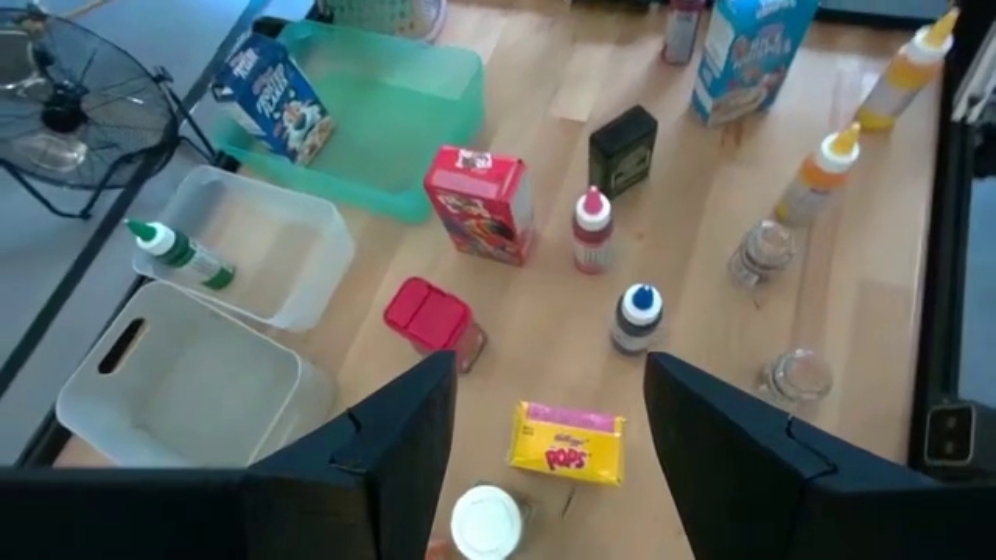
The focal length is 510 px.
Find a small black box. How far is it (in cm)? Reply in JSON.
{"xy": [624, 151], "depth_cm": 44.0}
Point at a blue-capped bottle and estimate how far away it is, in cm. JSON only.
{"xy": [637, 316], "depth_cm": 36.0}
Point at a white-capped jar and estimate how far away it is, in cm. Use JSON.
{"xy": [486, 526], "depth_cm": 31.1}
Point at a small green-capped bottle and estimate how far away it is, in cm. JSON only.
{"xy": [181, 255], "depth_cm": 47.4}
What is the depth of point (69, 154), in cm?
155.2
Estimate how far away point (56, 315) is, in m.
1.616
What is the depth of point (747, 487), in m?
0.069
